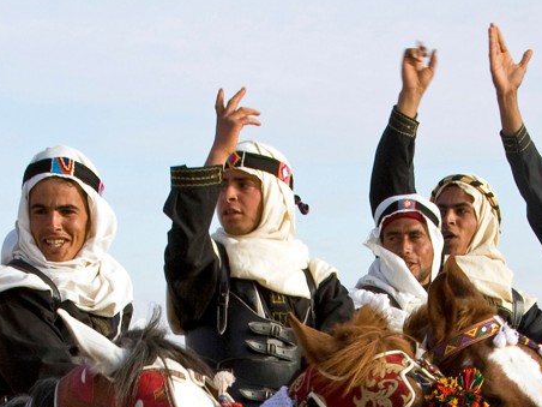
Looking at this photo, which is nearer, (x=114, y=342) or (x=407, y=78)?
(x=114, y=342)

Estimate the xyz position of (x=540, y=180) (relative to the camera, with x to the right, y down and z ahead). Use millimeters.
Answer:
(1460, -121, 8954)

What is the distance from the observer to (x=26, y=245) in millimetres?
6480

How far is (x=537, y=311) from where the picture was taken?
352 inches

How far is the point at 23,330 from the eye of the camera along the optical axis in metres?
6.08

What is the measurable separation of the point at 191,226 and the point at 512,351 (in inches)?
58.9

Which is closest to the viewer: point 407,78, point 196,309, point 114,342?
point 114,342

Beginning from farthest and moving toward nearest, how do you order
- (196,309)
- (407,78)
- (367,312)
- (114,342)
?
(407,78), (196,309), (367,312), (114,342)

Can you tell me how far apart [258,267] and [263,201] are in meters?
0.41

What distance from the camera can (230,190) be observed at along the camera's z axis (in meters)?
7.55

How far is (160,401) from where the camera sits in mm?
4568

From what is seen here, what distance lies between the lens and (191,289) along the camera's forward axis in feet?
23.1

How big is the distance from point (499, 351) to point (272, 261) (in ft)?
5.48

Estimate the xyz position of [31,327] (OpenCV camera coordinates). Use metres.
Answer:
(-0.90, 0.46, 6.09)

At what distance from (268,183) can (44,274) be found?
152 cm

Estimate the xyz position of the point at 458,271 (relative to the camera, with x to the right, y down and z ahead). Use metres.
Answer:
(0.70, 0.26, 6.13)

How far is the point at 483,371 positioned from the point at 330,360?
599 mm

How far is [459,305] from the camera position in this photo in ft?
19.9

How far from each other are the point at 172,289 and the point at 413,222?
5.56ft

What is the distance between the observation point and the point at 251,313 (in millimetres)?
7189

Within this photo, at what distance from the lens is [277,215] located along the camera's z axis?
24.8ft

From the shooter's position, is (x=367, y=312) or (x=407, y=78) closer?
(x=367, y=312)

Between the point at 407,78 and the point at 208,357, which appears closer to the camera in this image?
the point at 208,357
